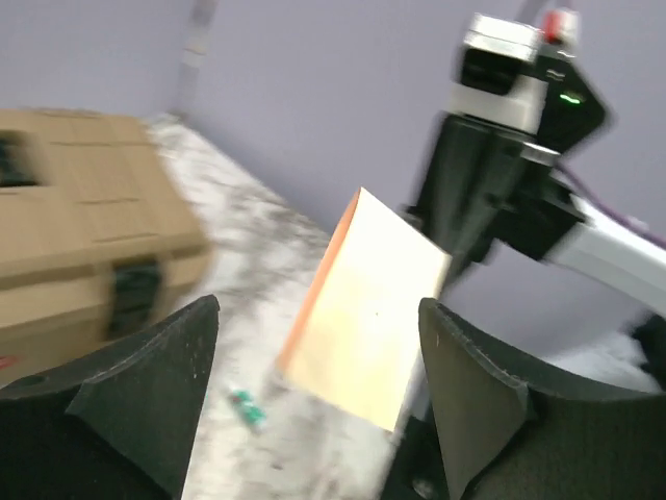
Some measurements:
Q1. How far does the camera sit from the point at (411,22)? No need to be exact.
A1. 25 inches

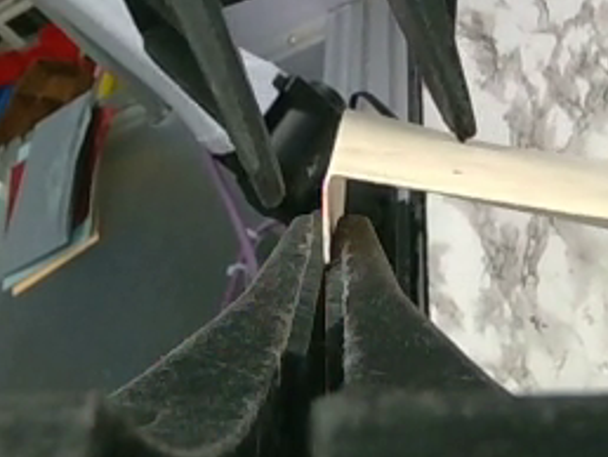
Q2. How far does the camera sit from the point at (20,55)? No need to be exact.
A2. 109 inches

